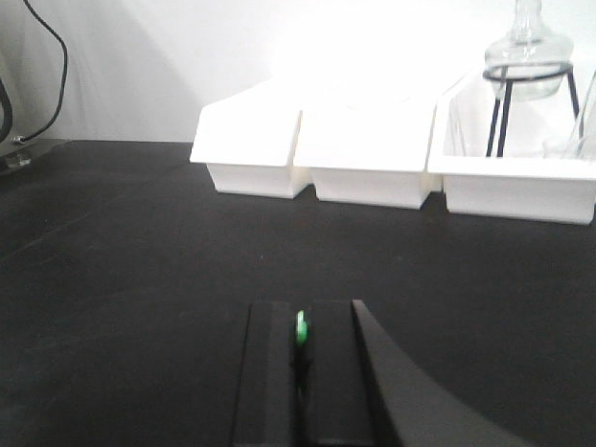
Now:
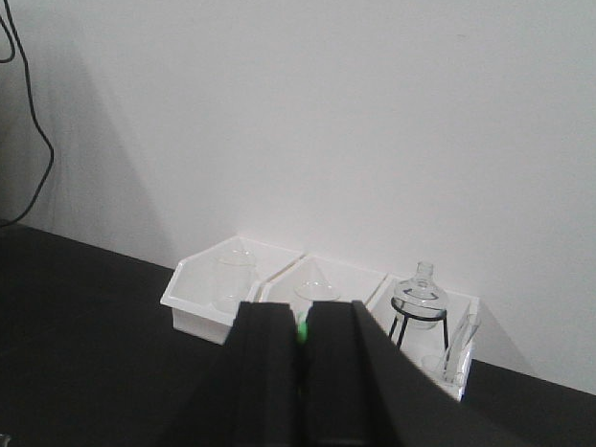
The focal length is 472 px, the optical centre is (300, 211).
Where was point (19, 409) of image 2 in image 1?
[33, 293]
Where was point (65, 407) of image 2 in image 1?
[84, 283]
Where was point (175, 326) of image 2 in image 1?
[218, 188]
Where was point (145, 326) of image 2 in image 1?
[184, 196]
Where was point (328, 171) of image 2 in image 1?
out of view
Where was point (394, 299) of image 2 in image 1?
[488, 71]
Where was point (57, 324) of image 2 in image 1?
[90, 211]
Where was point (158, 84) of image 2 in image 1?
out of view
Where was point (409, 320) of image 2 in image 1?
[514, 88]
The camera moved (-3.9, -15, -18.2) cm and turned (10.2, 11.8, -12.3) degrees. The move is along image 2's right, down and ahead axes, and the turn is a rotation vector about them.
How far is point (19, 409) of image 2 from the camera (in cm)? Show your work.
Match in image 1: (33, 293)
Lens distortion: small
Corrected for the turn = (33, 293) rotated by (-10.2, -11.8, 12.3) degrees = (-154, 320)
Shift in x = -154 - 19 = -173 px
Pixels from centre = -154 - 300 = -454 px
Depth = (focal length * move right - pixels from centre * move ahead) / shift = (472 * (-3.9) - (-454) * (-18.2)) / (-173) = (-1840.8 - 8262.8) / (-173) = -10103.6 / (-173) = 58.4 cm
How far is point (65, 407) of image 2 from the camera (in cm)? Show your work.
Match in image 1: (84, 283)
Lens distortion: small
Corrected for the turn = (84, 283) rotated by (-10.2, -11.8, 12.3) degrees = (-82, 319)
Shift in x = -82 - 65 = -147 px
Pixels from centre = -82 - 300 = -382 px
Depth = (focal length * move right - pixels from centre * move ahead) / shift = (472 * (-3.9) - (-382) * (-18.2)) / (-147) = (-1840.8 - 6952.4) / (-147) = -8793.2 / (-147) = 59.8 cm
